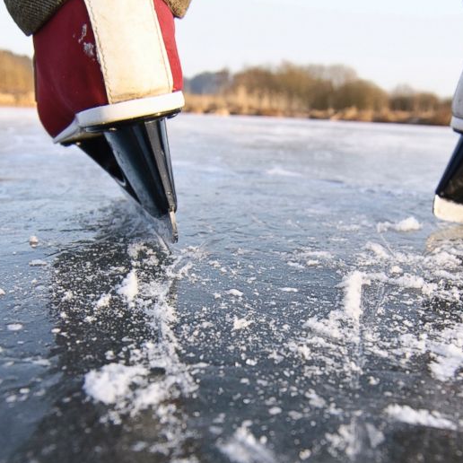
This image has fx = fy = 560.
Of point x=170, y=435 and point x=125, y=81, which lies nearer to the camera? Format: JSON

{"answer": "point x=170, y=435"}

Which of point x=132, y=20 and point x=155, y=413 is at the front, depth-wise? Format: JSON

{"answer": "point x=155, y=413"}

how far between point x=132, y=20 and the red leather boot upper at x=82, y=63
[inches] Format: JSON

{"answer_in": 1.6}

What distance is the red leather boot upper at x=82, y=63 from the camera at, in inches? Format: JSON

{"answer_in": 13.9}

